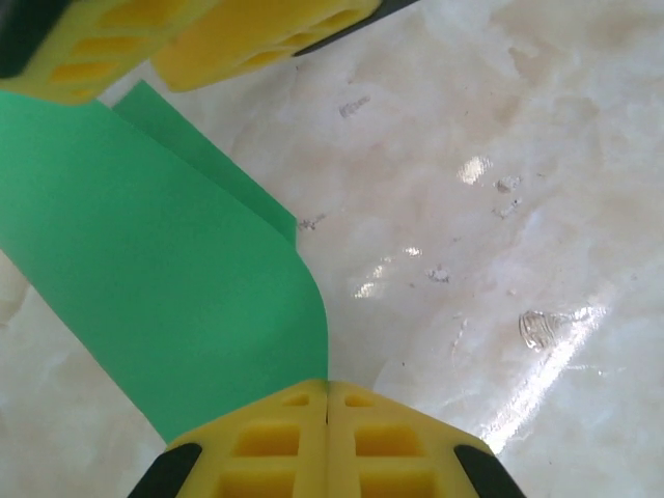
What's the length of the vector from the spot at pixel (266, 78) to the paper at (156, 292)? Round it. Say it as you would aloud.
Answer: four inches
Let me know the depth of the spot at pixel (525, 426). Round it. Say it as you would aloud.
Answer: six inches
Need depth of the paper at (156, 292) from the camera. Round it. Say it as you would aloud.
Answer: six inches
For the spot at pixel (543, 443) and the spot at pixel (103, 189), whose distance to the camera is larger?
Answer: the spot at pixel (103, 189)
How far from the camera would you say the spot at pixel (266, 78) is? Round it. Say it as you would aloud.
Answer: seven inches
Can you tell how far the spot at pixel (230, 134) is from the camera? Round it. Say it as you would aloud.
Answer: seven inches
distance camera the spot at pixel (610, 120)
Round it. Say it as you would aloud.
Answer: seven inches
What's the distance to the spot at pixel (313, 359) from the camera position? Round it. Say it as you would aloud.
Answer: six inches
